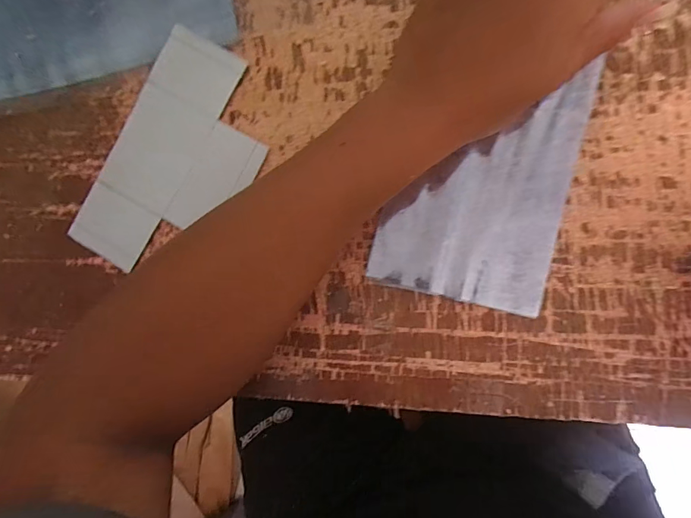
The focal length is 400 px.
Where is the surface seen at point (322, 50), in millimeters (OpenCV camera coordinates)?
(-16, -144, 277)

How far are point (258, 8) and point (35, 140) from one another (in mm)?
195

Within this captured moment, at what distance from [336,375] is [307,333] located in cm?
3.3

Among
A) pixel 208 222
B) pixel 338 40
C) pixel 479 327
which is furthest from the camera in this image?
pixel 338 40

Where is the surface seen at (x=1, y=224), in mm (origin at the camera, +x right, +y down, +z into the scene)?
(-255, -26, 297)

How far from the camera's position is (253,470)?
0.463 m

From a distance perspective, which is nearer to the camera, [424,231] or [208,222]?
[208,222]

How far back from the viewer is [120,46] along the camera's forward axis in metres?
0.289

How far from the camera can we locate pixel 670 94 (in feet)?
0.798

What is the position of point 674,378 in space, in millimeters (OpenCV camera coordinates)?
(188, 69, 229)

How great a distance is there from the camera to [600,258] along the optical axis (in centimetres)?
24.1

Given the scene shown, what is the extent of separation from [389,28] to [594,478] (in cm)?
33.8

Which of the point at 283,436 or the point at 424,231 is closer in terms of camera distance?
the point at 424,231

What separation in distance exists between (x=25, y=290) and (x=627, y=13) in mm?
440

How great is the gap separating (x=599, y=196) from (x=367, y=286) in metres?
0.151

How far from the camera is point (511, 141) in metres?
0.247

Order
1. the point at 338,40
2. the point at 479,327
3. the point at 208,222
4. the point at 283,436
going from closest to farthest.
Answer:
the point at 208,222
the point at 479,327
the point at 338,40
the point at 283,436

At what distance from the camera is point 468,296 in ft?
0.814

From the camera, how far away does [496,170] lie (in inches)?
9.76

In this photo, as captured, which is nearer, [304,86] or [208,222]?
[208,222]

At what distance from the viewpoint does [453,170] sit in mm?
252

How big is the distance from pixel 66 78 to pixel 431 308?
0.310 m

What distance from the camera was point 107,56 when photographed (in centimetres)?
28.9
